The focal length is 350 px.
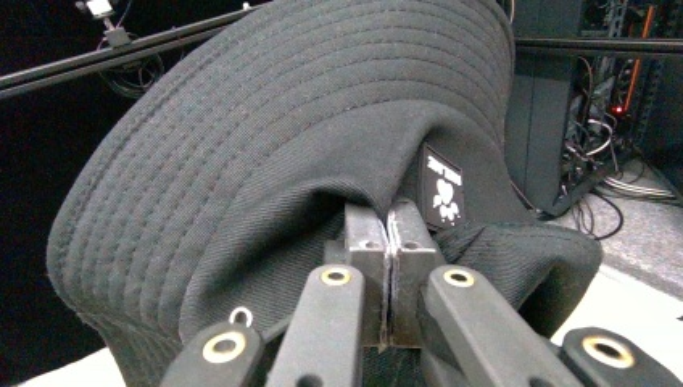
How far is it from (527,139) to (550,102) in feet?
0.554

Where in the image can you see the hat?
(266, 145)

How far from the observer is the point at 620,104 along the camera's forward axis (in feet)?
4.985

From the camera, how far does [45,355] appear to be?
1.098 meters

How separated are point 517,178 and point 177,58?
1.331 meters

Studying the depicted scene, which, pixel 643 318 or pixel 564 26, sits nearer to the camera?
pixel 643 318

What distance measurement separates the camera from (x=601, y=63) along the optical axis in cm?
138.5

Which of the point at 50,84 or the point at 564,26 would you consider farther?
the point at 564,26

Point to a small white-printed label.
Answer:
[443, 187]

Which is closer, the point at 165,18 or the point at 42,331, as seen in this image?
the point at 165,18

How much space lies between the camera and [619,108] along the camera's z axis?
1520 mm

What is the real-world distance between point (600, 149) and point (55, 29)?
189.9 centimetres

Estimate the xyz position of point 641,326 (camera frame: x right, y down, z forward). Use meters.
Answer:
(0.344, 0.152, 0.397)

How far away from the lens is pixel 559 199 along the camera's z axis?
4.646ft

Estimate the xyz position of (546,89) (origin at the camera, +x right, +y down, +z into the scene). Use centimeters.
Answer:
(71.3, -35.9, 120.5)

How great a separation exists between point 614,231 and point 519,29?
86.3 centimetres

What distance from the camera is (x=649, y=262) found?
122.9 centimetres

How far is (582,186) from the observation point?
146.1 centimetres

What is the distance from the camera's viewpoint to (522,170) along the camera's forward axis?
56.34 inches
